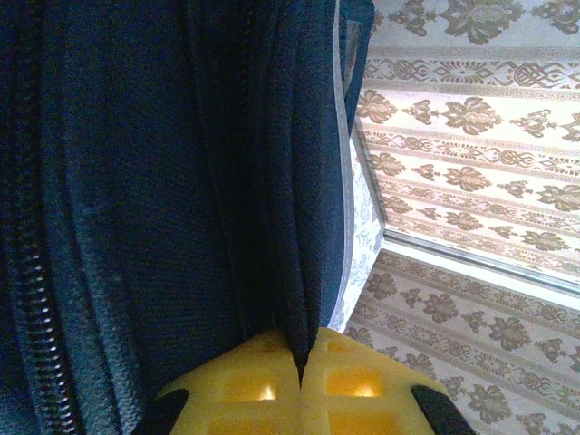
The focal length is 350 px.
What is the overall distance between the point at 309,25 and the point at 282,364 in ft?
0.279

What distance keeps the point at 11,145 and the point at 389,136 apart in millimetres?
552

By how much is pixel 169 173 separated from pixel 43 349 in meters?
0.046

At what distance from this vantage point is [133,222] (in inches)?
3.27

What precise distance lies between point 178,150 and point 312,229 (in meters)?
0.040

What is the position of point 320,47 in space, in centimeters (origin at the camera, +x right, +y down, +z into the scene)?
(0.7, -4.7, 9.6)

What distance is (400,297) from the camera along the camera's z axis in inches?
31.96

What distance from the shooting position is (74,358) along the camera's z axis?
0.239 feet

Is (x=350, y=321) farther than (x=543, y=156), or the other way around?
(x=350, y=321)

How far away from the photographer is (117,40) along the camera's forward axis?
0.250 ft

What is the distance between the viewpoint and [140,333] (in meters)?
0.081

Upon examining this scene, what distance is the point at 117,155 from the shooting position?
3.12 inches

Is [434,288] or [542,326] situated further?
[434,288]

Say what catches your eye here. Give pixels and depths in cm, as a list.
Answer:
- navy backpack (137,181): 8.4 cm

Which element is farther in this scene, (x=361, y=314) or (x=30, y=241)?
(x=361, y=314)

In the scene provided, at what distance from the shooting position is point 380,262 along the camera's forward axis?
0.873 m

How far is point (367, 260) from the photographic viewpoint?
0.763 meters

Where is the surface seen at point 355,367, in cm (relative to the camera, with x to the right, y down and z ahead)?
(1.3, 3.0, 7.1)
